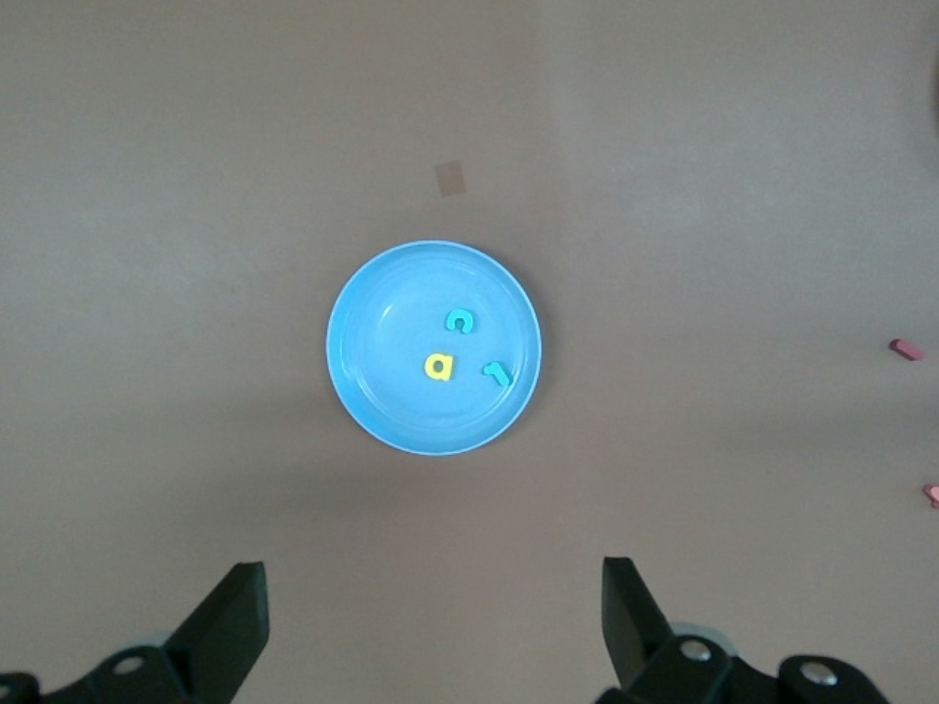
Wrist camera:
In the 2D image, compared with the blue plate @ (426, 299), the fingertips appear lower.
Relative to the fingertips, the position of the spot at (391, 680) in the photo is lower.
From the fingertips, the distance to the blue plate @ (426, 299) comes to 38.9 centimeters.
